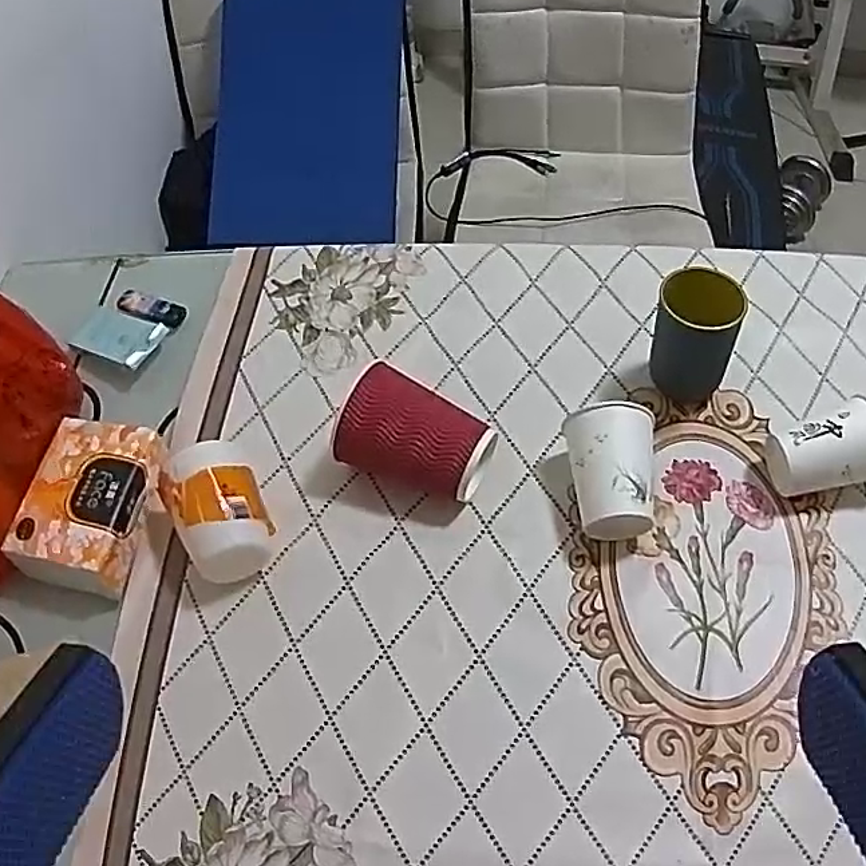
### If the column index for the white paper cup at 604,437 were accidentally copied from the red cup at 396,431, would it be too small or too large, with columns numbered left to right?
too small

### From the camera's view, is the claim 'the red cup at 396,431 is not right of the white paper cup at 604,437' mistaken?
no

